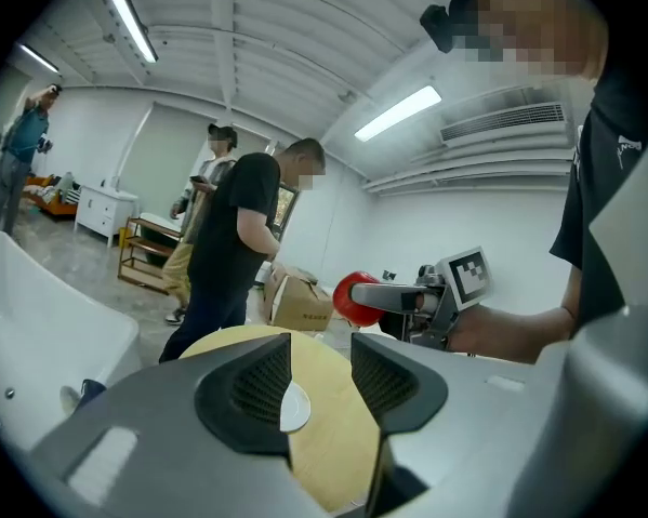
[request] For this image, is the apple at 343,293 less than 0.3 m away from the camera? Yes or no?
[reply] yes
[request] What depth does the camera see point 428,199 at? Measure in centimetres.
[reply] I'd estimate 223.7 cm.
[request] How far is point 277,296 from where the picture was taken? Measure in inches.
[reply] I'd estimate 68.0 in.
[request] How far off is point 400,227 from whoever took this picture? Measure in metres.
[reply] Around 2.576 m.
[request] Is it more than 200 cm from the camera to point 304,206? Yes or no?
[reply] yes
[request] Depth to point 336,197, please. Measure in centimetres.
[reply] About 308.4 cm from the camera.
